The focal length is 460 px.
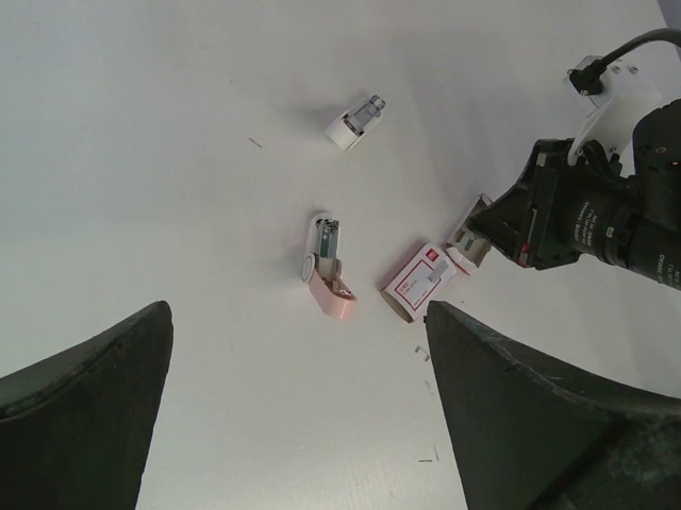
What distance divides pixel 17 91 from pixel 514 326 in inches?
18.53

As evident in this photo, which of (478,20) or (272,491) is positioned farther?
(478,20)

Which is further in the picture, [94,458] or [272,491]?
[272,491]

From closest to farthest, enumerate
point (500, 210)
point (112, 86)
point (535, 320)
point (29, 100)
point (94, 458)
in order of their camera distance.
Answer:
point (94, 458) < point (29, 100) < point (112, 86) < point (500, 210) < point (535, 320)

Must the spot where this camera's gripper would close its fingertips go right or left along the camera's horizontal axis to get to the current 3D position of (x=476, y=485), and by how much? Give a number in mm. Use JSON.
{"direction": "right", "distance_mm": 45}

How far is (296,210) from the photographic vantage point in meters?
0.391

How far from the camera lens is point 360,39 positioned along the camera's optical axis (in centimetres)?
45.9

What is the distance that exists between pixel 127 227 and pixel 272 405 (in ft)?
0.570

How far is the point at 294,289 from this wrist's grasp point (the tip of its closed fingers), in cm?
22.8

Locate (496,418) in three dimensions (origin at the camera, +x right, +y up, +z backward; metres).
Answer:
(0.033, -0.034, -0.099)

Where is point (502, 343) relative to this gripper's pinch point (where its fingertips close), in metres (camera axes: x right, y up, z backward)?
(0.050, -0.002, 0.042)

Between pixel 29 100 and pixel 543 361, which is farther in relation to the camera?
pixel 29 100

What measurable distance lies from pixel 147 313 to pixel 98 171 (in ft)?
0.840

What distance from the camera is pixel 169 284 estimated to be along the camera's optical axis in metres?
0.336

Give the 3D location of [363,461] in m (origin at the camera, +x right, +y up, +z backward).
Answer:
(0.018, -0.166, -0.368)

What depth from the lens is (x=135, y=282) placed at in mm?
326

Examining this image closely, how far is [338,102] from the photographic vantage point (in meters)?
0.433

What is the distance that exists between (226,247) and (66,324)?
126 mm

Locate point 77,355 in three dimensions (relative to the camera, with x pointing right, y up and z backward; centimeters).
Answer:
(-5.6, -2.2, -9.4)

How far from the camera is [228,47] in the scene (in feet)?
1.306

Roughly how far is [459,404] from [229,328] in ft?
0.835

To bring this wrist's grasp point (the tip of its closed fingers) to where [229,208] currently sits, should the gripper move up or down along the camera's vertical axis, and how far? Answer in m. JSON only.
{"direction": "up", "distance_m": 0.056}

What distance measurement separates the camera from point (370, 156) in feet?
1.424

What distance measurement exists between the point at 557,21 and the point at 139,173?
541mm

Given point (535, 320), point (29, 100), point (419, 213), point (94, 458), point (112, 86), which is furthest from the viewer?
point (535, 320)

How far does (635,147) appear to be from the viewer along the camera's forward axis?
26.3cm

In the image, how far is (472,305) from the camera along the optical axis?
444 millimetres
